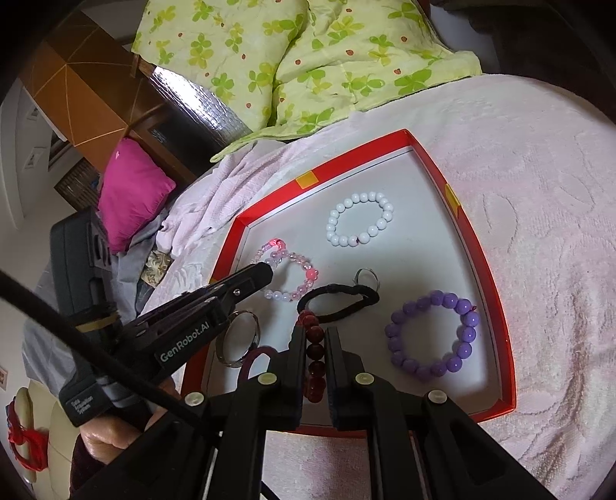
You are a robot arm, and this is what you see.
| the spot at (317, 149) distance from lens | 0.41 meters |
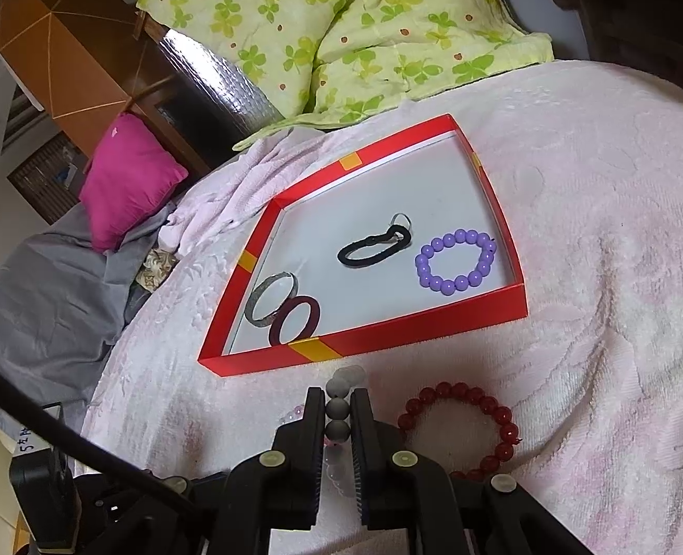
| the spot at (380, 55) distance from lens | 0.64 meters |
